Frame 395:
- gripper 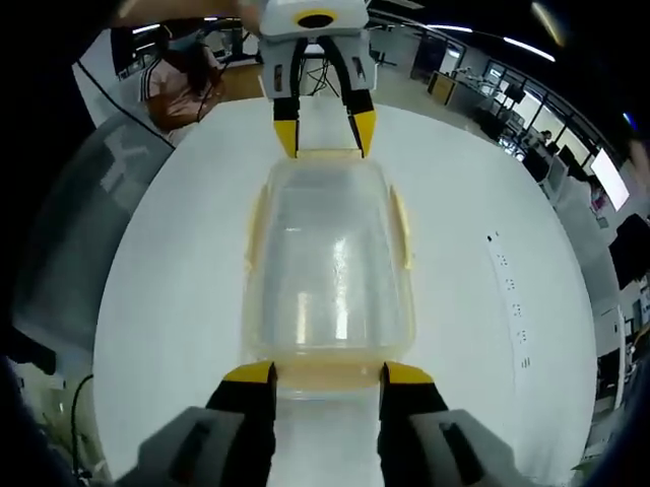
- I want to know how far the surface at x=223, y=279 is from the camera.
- About 20.8cm.
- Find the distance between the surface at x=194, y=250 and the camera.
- About 22.0cm.
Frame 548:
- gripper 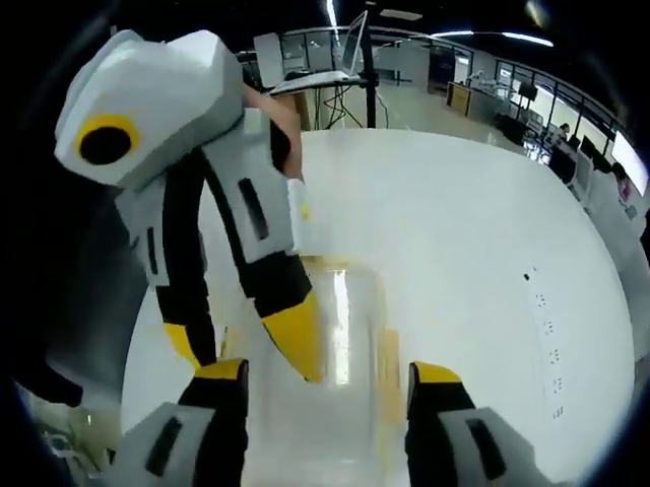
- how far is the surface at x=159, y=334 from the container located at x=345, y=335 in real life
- About 24.6cm.
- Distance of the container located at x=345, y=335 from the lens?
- About 20.3cm.
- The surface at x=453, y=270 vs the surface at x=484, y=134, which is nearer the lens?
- The surface at x=453, y=270.
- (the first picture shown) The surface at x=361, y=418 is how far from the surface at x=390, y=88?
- About 478.8cm.
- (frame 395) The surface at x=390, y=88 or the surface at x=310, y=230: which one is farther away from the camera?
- The surface at x=390, y=88.
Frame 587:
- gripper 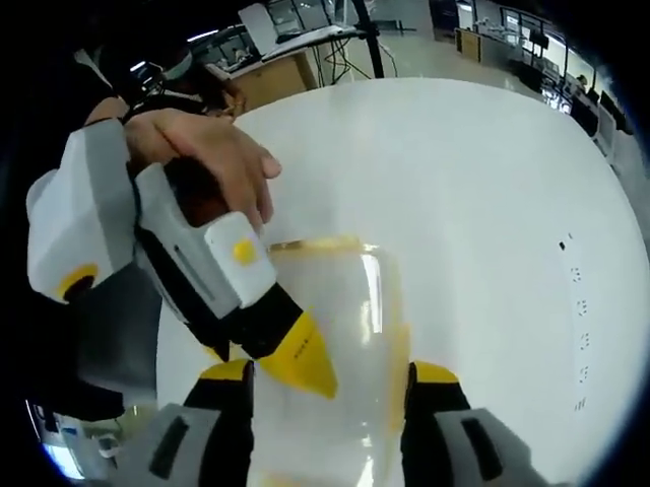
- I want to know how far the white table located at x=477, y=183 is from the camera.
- About 20.8cm.
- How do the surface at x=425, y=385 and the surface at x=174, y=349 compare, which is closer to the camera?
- The surface at x=425, y=385.
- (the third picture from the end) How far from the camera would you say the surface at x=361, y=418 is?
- About 15.6cm.
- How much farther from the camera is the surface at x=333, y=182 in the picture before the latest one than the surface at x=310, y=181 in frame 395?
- 13.3cm.
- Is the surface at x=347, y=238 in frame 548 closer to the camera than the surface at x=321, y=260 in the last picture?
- No.
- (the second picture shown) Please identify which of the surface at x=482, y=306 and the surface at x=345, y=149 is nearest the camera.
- The surface at x=482, y=306.
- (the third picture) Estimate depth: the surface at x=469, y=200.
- About 20.3cm.
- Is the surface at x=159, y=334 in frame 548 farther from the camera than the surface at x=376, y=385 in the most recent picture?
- Yes.
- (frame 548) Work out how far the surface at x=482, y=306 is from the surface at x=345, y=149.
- About 41.2cm.
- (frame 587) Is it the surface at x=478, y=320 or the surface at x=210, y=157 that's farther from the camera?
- The surface at x=478, y=320.
